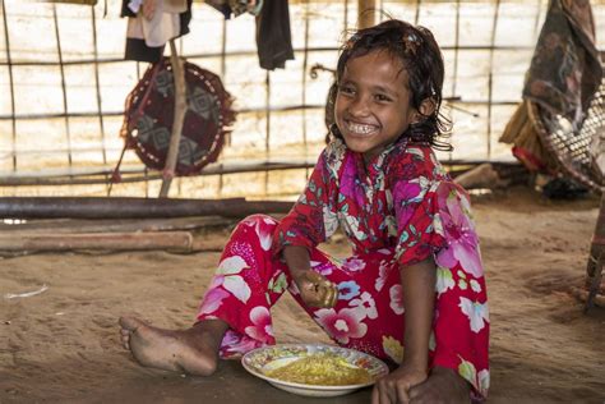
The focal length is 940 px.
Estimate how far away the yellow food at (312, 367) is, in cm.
208.8
